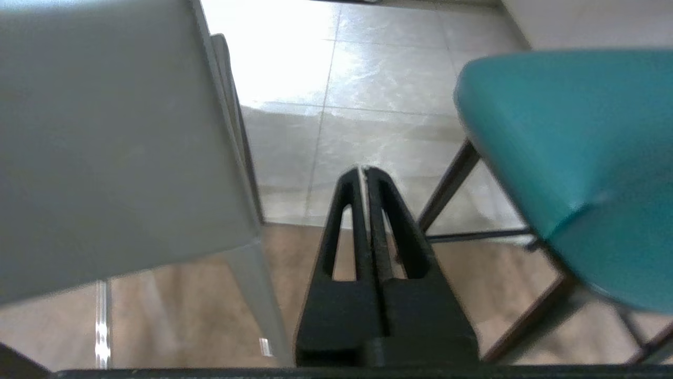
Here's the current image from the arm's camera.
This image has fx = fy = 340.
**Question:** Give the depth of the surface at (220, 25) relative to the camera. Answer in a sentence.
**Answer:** It's 1.81 metres away.

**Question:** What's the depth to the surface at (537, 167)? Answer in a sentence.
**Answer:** I'd estimate 0.35 metres.

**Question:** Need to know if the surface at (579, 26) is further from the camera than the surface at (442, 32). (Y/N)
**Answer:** N

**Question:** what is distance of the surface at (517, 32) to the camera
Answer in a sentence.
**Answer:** It's roughly 1.87 metres from the lens.

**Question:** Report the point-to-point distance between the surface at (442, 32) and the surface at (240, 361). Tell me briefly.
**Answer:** Around 1.83 metres.

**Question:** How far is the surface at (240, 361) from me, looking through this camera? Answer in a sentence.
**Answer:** That's 0.77 metres.

